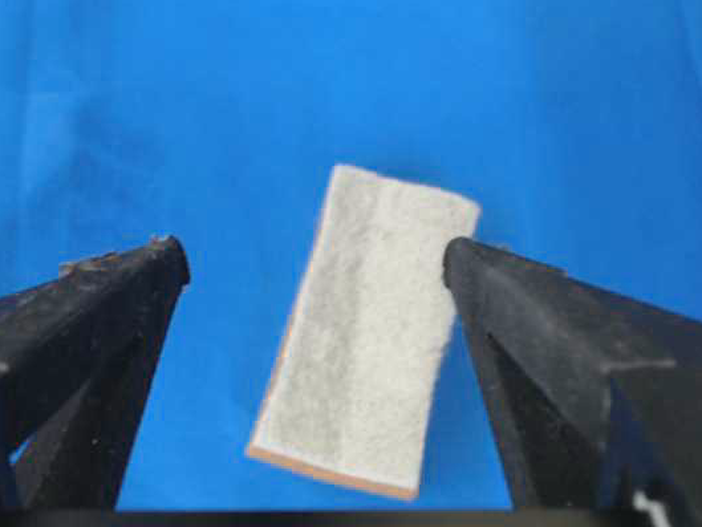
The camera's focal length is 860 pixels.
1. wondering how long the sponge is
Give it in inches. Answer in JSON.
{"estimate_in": 4.4}
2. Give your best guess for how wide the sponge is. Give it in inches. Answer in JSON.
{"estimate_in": 2.2}
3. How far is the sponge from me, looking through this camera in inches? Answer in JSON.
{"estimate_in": 11.8}
